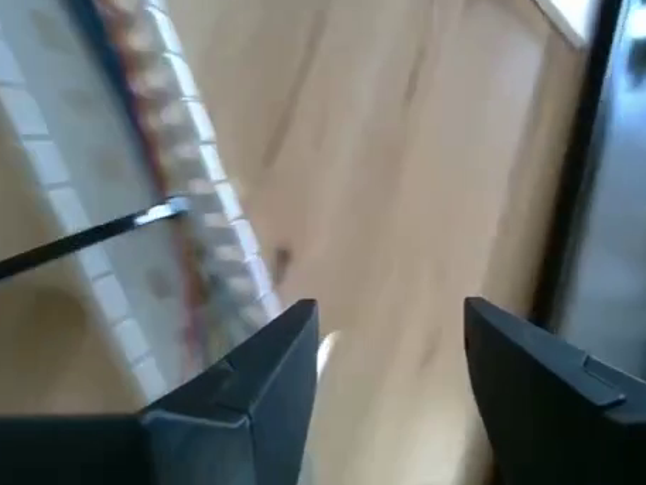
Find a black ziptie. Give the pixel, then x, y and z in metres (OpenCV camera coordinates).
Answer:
[34, 263], at (-0.101, 0.007, 0.168)

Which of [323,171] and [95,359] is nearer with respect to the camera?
[95,359]

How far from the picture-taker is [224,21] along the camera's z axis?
0.200 m

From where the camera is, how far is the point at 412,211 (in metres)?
0.269

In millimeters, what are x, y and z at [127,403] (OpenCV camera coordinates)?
(-77, 64, 188)

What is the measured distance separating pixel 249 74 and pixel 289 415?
0.562 feet

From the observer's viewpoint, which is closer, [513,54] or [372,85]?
[372,85]

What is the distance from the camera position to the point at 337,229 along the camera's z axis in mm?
240

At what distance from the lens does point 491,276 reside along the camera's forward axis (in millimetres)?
315

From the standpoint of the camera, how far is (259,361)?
7.2cm

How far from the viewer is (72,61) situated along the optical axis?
0.171 m

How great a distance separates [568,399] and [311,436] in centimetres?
19.6

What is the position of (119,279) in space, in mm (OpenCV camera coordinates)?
(-79, 14, 183)

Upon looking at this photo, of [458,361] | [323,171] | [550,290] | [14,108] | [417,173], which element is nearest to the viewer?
[14,108]

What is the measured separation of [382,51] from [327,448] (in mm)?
217

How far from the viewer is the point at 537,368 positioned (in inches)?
2.76

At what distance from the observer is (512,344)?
0.257 feet

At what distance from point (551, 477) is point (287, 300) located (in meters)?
0.167
